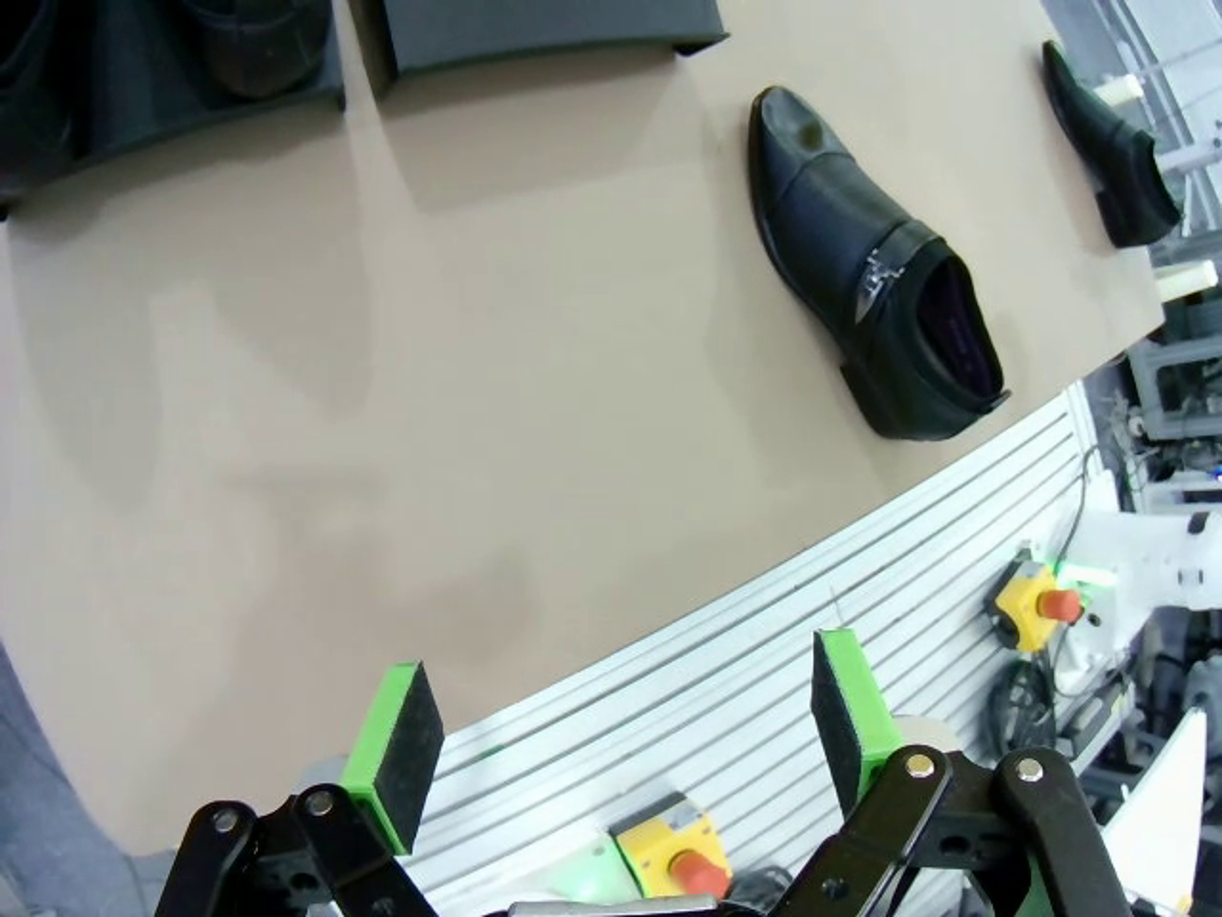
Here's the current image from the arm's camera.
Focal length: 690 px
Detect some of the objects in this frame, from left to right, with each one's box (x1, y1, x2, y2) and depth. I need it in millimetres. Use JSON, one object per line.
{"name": "black shoe rack", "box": [40, 0, 344, 183], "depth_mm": 251}
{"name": "black leather shoe", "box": [181, 0, 332, 99], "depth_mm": 231}
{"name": "black leather shoe", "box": [748, 88, 1008, 439], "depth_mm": 400}
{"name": "black leather shoe", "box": [1043, 42, 1182, 248], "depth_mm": 597}

